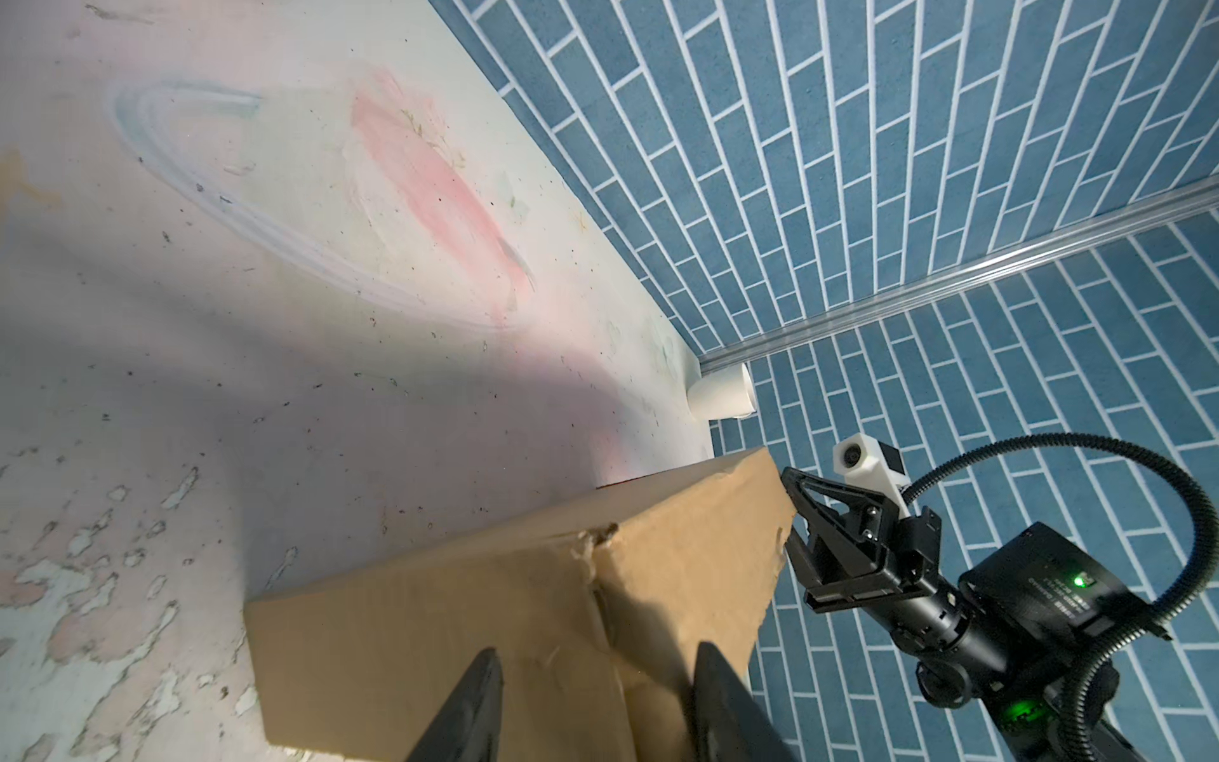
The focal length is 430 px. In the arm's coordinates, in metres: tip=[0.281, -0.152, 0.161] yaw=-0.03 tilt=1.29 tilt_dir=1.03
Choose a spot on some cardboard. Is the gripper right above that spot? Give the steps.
Cardboard: pixel (594, 588)
Where the gripper would land: (436, 655)
Offset right in the image ≈ -0.013 m (measured in the arm's xy plane; from this camera angle, the point appears right of the landing spot)
Offset up in the image ≈ 0.010 m
Image right, in the arm's axes = (cos(yaw), sin(yaw)) = (cos(-0.03), sin(-0.03)) = (1.000, -0.030)
Image up, in the arm's axes = (-sin(yaw), cos(yaw)) = (0.030, 1.000)
Move = offset right × image right + offset up × image up = -0.013 × (1.000, -0.030) + 0.010 × (0.030, 1.000) = (-0.013, 0.010) m
Target = tip + move = (0.281, -0.152) + (-0.013, 0.010) = (0.268, -0.142) m
Length of the move = √((-0.013)² + 0.010²) = 0.016 m
Lined up (within 0.02 m)? 0.016 < 0.02, so yes
